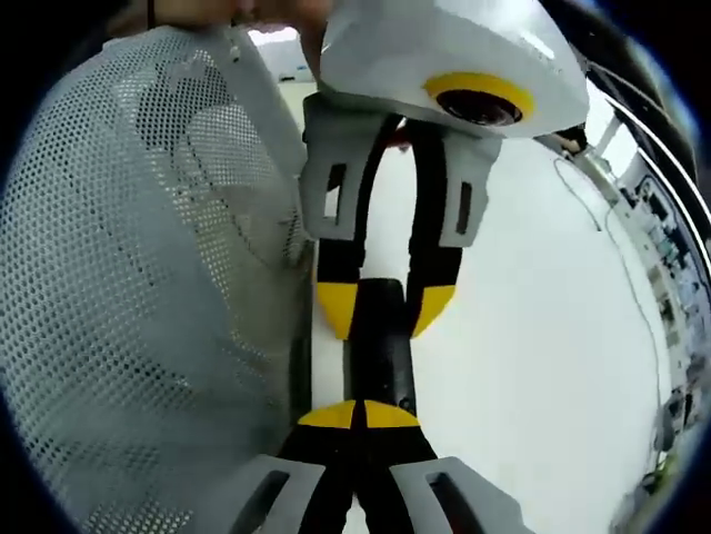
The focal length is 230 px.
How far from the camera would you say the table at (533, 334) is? 17.0cm
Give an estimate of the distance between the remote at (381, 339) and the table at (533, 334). 15.3cm
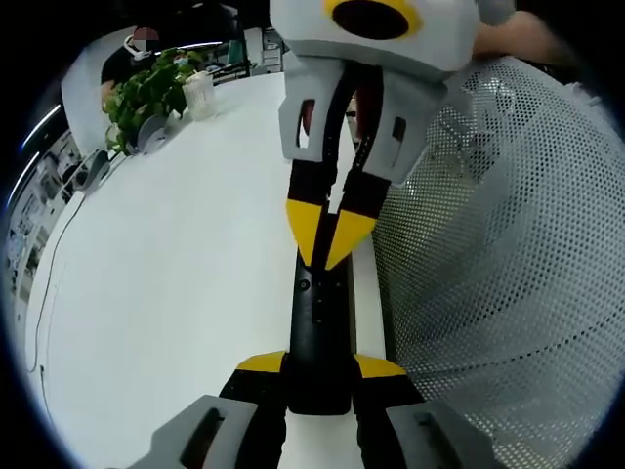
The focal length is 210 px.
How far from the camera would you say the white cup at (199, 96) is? 33.2cm
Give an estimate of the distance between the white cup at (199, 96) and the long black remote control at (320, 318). 57.2cm
